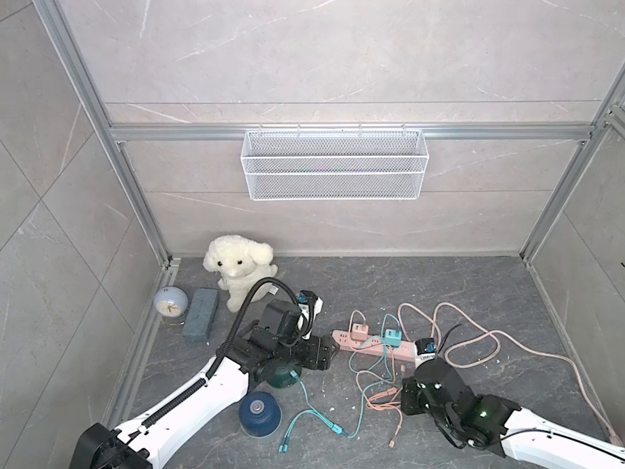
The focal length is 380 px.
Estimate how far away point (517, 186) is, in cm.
107.6
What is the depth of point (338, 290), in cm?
114.5
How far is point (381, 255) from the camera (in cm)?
123.8
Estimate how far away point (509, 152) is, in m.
0.997
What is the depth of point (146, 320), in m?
1.138
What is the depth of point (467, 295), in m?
1.136
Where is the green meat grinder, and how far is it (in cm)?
(279, 376), 84.6 cm
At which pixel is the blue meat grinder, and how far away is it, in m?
(259, 414), 0.787 m
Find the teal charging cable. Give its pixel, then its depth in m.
(337, 429), 0.868 m
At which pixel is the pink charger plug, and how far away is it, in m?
(360, 332), 0.968 m
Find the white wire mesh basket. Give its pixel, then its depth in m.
(297, 171), 0.956 m
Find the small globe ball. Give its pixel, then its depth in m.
(172, 301), 1.028 m
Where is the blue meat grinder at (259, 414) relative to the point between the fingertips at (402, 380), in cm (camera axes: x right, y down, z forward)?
-30.7, 5.6, -5.8
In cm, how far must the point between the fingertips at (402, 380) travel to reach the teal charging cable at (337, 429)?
18.8
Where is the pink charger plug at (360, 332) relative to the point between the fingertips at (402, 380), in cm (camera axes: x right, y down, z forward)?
-8.4, -9.3, 12.4
